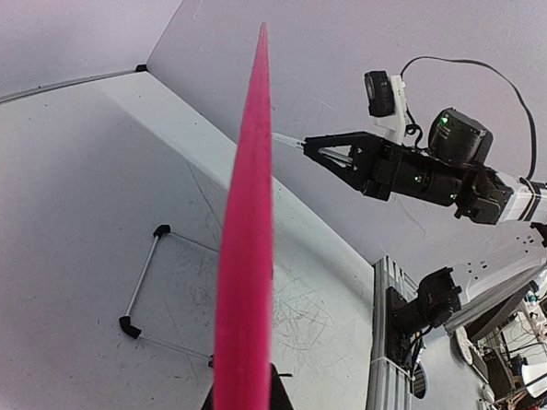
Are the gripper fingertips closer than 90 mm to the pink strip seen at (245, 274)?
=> yes
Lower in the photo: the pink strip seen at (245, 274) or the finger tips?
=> the finger tips
